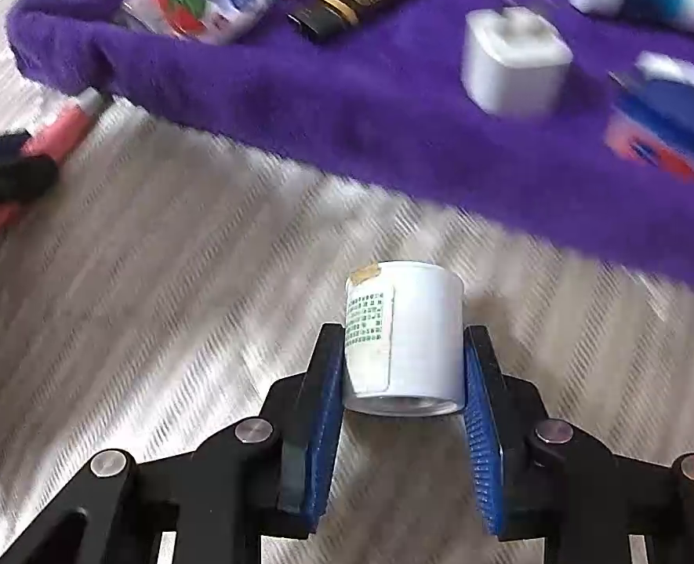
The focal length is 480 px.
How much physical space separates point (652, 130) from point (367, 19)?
12.5cm

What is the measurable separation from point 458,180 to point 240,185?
2.90 inches

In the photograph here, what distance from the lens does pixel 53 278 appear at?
153 mm

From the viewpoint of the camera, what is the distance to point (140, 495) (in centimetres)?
7.5

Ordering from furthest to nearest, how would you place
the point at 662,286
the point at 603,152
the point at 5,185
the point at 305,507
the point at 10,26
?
the point at 10,26 > the point at 5,185 > the point at 662,286 > the point at 603,152 > the point at 305,507

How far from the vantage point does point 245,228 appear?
152 millimetres

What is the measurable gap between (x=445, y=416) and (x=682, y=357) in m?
0.073

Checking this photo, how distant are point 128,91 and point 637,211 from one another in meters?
0.188

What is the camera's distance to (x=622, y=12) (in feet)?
0.528

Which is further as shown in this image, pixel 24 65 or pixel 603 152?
pixel 24 65

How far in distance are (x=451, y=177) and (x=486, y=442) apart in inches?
3.02

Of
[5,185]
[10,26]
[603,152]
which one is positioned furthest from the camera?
[10,26]

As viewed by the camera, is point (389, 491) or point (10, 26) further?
point (10, 26)

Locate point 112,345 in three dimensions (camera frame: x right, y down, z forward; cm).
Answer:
(-7.4, 2.2, 14.0)

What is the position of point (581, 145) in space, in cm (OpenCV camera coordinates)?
(5.8, -3.3, 10.6)

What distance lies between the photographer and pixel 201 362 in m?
0.135

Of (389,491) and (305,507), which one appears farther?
(389,491)

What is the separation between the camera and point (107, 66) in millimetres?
167

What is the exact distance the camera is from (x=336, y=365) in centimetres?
10.6

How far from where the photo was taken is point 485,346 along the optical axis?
0.348 ft

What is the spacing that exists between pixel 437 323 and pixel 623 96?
0.089 metres

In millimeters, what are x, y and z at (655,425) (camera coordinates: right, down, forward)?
(83, 43, 110)

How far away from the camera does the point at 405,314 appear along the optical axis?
0.343ft
